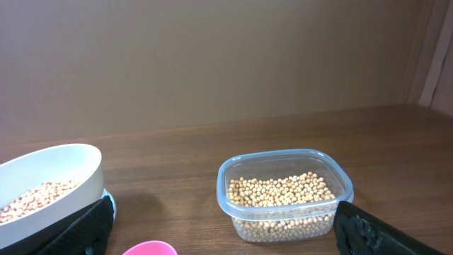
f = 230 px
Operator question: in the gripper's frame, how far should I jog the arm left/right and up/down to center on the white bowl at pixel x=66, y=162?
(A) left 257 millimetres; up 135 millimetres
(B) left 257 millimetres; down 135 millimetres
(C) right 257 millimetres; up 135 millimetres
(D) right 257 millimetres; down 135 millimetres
B
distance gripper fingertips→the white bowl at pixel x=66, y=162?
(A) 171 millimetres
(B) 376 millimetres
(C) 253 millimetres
B
